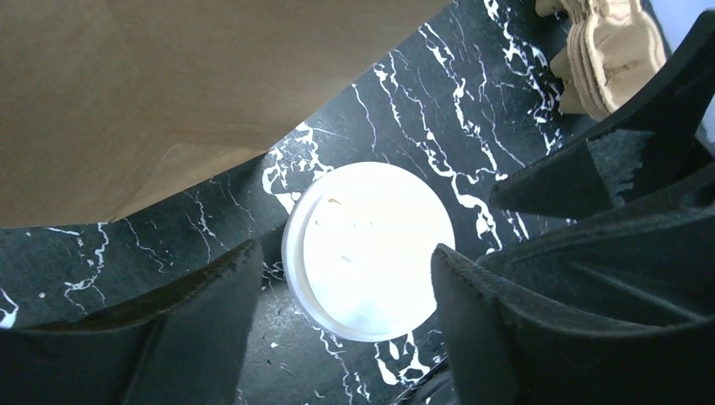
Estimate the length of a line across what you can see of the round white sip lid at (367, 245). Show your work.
Real span ≈ 8.7 cm
Edges: (340, 335), (391, 166)
Span in pixels = √((391 − 340)² + (335 − 166)²) = 177 px
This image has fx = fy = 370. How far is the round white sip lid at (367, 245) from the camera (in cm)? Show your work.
Depth = focal length × real span ÷ span in pixels = 370 × 8.7 ÷ 177 = 18.2 cm
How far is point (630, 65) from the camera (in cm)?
37.2
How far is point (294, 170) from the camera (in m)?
0.288
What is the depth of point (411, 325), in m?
0.179
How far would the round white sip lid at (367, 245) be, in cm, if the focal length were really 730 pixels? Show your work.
Depth = focal length × real span ÷ span in pixels = 730 × 8.7 ÷ 177 = 35.9 cm
